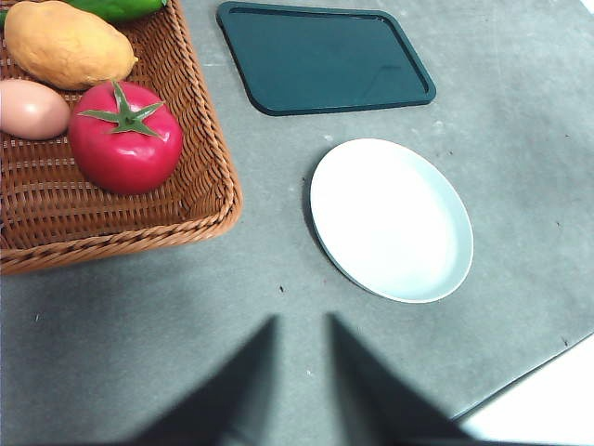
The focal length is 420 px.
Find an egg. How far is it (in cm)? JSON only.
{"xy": [32, 109], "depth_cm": 31.1}
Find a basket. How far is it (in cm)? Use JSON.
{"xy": [209, 190], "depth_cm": 33.4}
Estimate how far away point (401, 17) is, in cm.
63.8
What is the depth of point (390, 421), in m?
0.071
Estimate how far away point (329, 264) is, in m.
0.397
